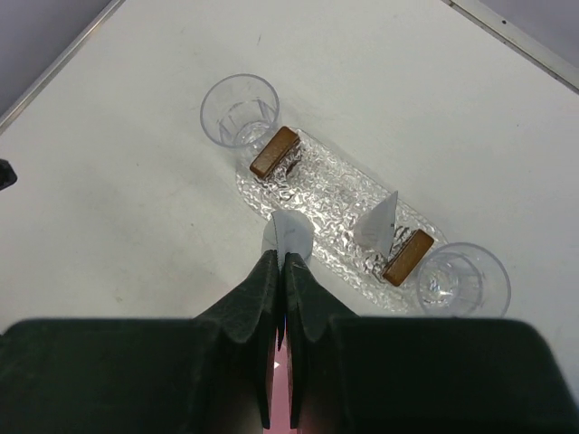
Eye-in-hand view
(1) How wide is the brown block located at <412, 250>, for grasping purposes, in centimeters? Answer in a sentence.
Solution: To fit around the brown block located at <412, 250>, the fingers should spread 2.1 cm.
(2) Estimate the physical length of the brown block located at <412, 250> from the picture. Answer in centimeters. Answer in a sentence.
Solution: The span of the brown block located at <412, 250> along its longest direction is 5.7 cm.
(3) distance from camera to the brown block located at <412, 250>, in centimeters? Answer in a sentence.
Solution: From where the picture was taken, the brown block located at <412, 250> is about 33.9 cm away.
